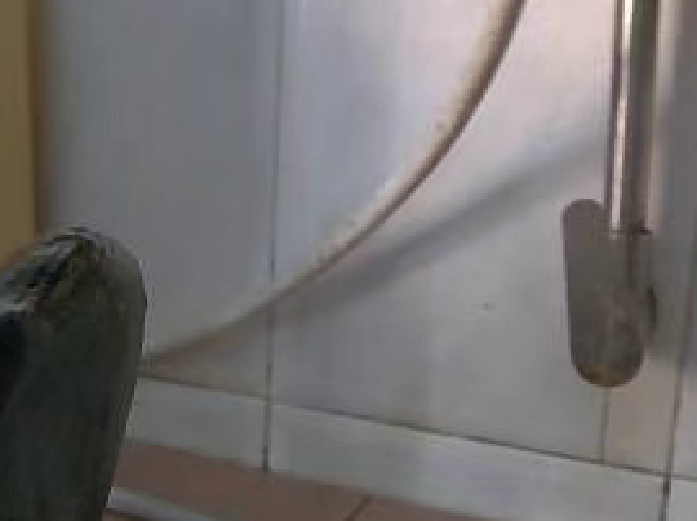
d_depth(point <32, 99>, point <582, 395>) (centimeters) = 7.1
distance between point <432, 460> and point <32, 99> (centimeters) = 26.5
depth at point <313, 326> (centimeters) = 49.1
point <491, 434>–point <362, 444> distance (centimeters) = 6.3
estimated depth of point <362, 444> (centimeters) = 49.4
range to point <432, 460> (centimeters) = 48.2
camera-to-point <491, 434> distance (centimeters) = 47.0
